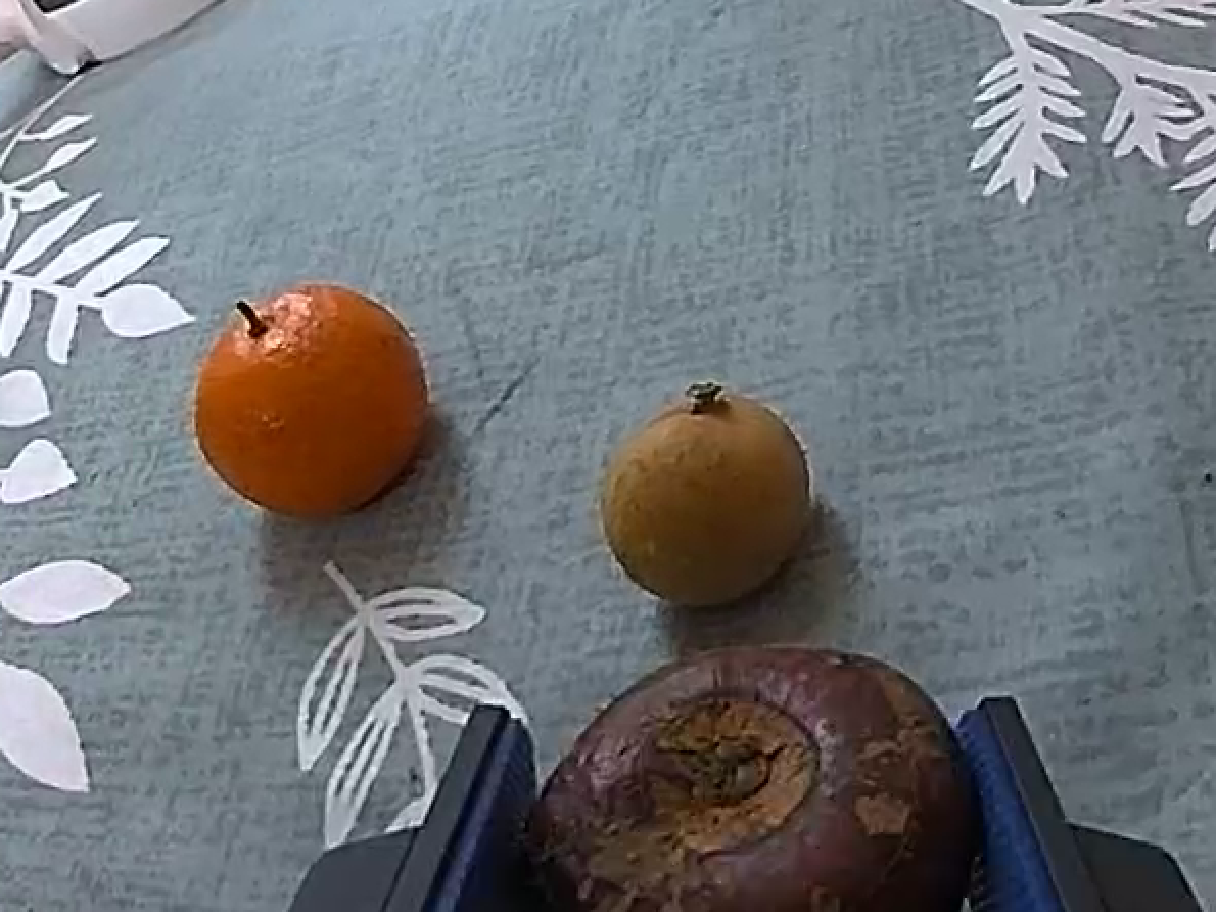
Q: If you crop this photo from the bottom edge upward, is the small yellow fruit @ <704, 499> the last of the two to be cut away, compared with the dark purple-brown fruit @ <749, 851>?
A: Yes.
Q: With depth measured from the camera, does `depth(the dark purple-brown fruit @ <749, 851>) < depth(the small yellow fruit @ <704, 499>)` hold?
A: Yes.
